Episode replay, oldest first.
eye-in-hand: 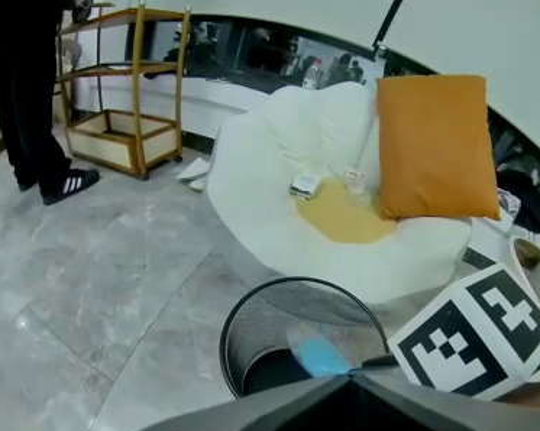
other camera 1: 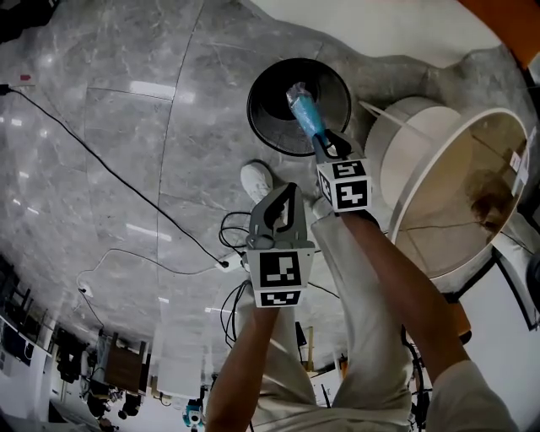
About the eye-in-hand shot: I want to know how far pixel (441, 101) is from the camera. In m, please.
0.544
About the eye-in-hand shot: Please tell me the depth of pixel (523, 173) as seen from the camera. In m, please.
0.947
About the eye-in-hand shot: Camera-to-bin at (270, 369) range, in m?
0.423
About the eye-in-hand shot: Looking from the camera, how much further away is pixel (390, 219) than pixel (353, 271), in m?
0.148
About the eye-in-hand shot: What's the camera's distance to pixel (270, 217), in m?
0.568
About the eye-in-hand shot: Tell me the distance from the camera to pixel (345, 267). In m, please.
0.508
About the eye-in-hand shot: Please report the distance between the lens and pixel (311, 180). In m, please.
0.666
